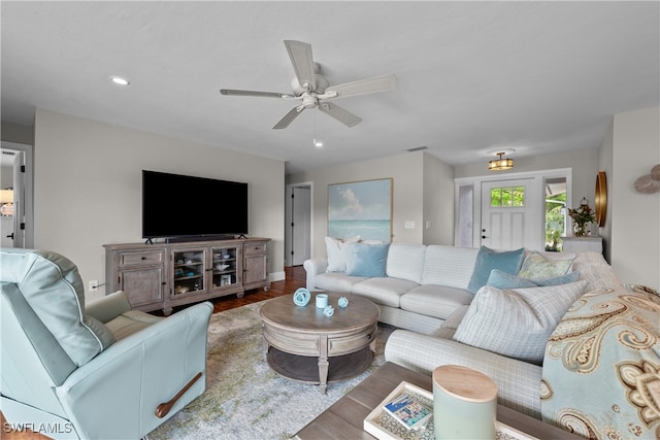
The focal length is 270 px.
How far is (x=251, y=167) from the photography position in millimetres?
4676

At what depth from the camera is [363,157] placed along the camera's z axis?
4.99 m

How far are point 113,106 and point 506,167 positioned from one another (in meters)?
5.37

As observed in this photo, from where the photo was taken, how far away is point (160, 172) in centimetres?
349

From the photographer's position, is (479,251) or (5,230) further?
(5,230)

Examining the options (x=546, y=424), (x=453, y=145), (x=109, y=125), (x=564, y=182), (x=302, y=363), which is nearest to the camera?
(x=546, y=424)

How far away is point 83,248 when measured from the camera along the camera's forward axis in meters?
3.07

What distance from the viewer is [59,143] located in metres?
2.91

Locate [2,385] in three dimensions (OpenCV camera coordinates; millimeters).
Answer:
(-1523, 772, 1243)

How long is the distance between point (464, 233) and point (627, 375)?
5.48m

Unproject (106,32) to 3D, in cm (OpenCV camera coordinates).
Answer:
(-137, -115, 163)

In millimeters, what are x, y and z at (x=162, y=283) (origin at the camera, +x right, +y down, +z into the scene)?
(-2016, 769, 3215)

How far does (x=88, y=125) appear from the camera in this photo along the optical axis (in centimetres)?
308

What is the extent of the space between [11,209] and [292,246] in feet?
15.4

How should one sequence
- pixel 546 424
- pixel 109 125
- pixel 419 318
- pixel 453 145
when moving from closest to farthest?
pixel 546 424 → pixel 419 318 → pixel 109 125 → pixel 453 145

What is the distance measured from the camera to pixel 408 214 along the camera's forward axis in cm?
482

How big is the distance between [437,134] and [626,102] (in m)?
1.75

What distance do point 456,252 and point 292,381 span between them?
203 centimetres

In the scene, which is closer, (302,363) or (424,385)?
(424,385)

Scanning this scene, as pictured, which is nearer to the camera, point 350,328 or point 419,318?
point 350,328

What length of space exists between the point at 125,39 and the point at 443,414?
2.50 m

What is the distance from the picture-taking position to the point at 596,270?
5.67 ft

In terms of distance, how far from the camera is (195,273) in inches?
141
